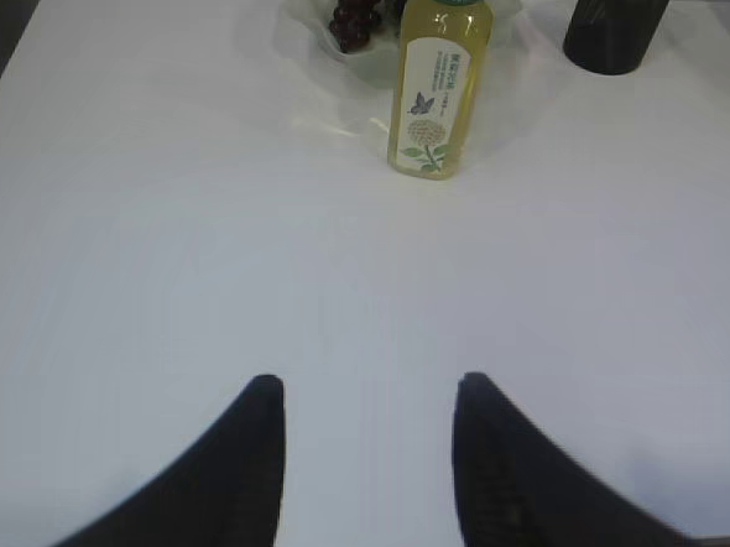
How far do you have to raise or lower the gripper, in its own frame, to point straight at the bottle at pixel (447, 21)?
up 7.2 cm
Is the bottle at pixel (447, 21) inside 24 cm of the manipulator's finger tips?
no
